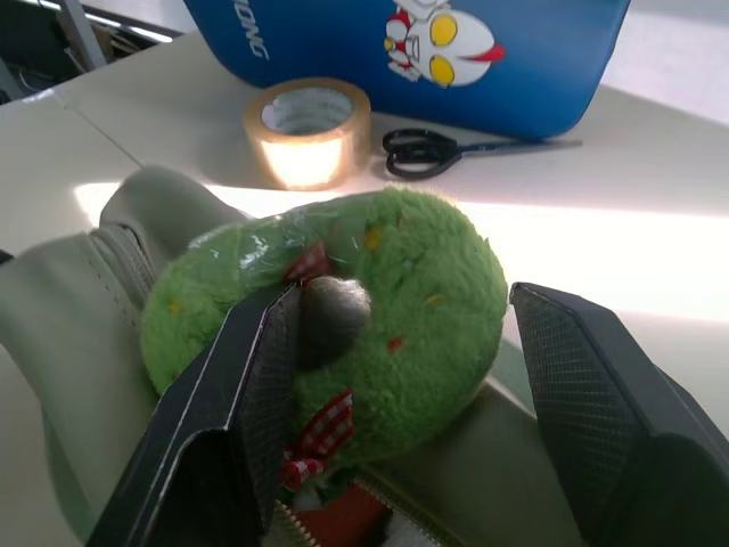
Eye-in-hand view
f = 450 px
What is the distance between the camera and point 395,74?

14.9 inches

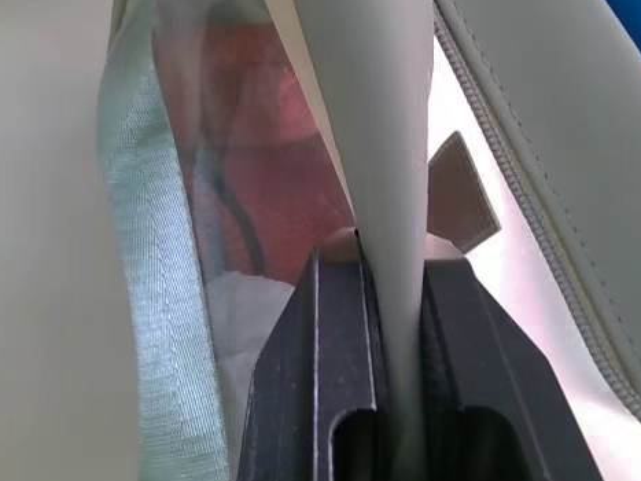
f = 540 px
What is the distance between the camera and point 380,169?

2.8 inches

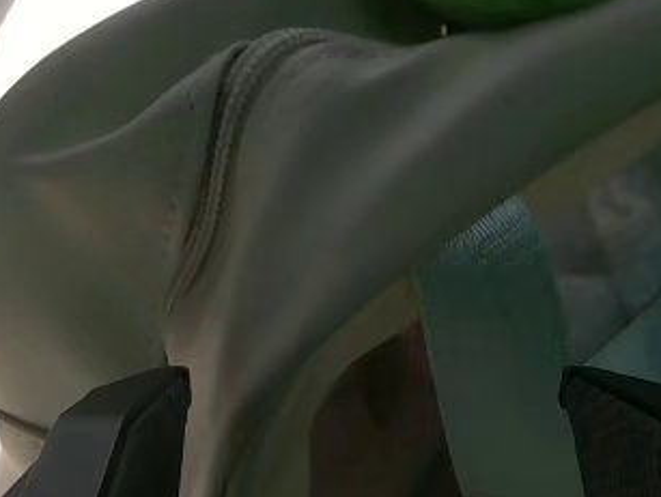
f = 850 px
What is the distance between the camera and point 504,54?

4.9 inches

